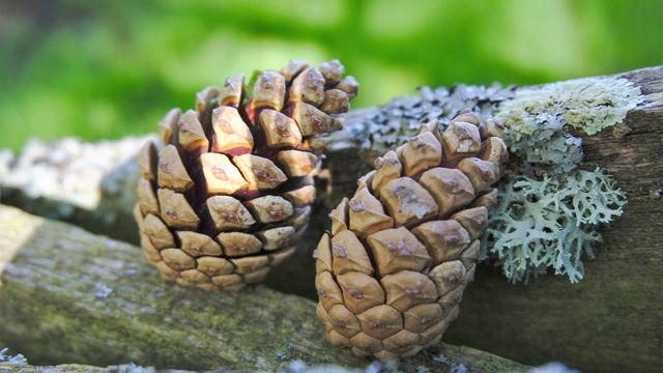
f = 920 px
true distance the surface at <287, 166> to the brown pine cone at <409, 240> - 0.033 m
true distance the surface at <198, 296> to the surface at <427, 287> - 0.058 m
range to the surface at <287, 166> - 0.187 m
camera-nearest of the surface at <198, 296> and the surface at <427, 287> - the surface at <427, 287>
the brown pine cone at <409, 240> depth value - 0.168 m
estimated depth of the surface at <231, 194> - 0.186 m
